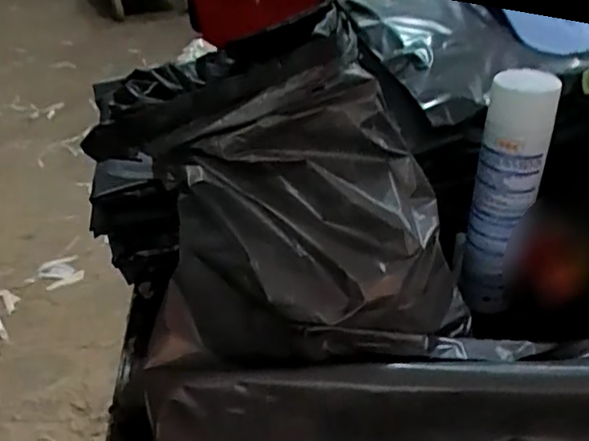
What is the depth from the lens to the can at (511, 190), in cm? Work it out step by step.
Opposite edges: (530, 68), (481, 311)
Actual span across the line of sight ≈ 26.9 cm
Apparent span = √((530 - 481)² + (311 - 68)²) = 248 px
Focal length ≈ 600 px
Depth = focal length · actual span / apparent span = 600 · 26.9 / 248 = 65.1 cm
